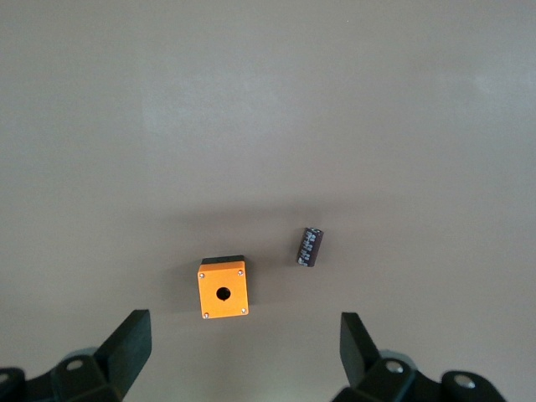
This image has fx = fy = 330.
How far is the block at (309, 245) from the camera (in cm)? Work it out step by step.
True size ≈ 6.6 cm
Edge pixels: (303, 266), (315, 228)
Apparent size = √((315 - 303)² + (266 - 228)²) = 40 px
Distance from the camera = focal length · true size / apparent size = 330 · 6.6 / 40 = 54.5 cm
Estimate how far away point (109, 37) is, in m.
0.479
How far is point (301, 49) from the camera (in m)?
0.507
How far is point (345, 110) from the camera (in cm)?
52.9
